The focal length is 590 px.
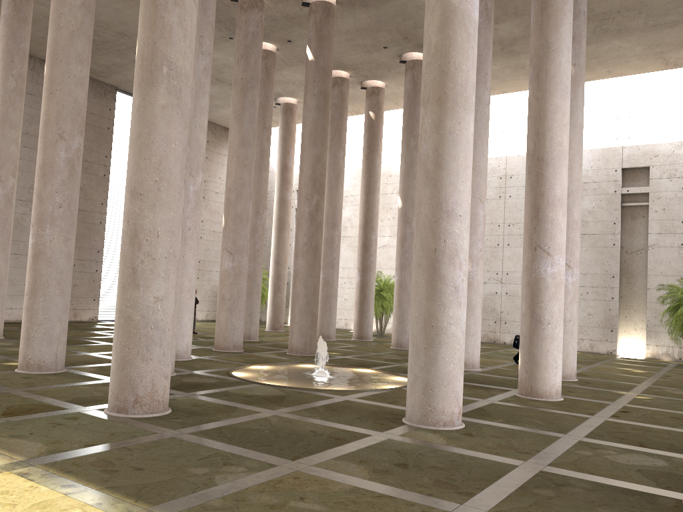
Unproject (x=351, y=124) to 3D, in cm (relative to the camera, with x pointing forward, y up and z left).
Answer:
(3103, 691, -54)

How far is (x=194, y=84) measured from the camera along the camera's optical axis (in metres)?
12.0

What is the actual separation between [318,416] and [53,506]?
14.3ft

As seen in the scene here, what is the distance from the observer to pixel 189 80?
27.7ft

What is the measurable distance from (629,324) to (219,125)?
22.0 metres

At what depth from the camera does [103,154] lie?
85.4ft

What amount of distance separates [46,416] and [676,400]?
1153cm

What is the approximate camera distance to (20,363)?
36.1 feet

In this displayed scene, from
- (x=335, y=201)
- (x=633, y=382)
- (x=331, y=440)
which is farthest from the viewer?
(x=335, y=201)

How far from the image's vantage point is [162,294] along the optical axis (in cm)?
805

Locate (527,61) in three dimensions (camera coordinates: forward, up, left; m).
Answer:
(21.23, 7.00, -6.67)

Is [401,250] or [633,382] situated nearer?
[633,382]

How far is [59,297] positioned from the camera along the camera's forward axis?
36.7ft

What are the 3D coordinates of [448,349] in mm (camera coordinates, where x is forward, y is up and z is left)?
(8196, -1299, -1483)

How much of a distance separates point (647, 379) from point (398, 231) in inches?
357

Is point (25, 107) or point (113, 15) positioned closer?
point (113, 15)

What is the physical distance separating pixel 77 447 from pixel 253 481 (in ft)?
6.97

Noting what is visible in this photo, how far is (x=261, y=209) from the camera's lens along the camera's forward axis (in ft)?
67.9

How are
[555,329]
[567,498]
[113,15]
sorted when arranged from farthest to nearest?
[113,15]
[555,329]
[567,498]

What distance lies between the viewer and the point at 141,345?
7888 millimetres

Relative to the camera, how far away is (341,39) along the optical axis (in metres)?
20.3

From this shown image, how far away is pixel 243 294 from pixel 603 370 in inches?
418

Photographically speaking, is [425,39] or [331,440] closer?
[331,440]
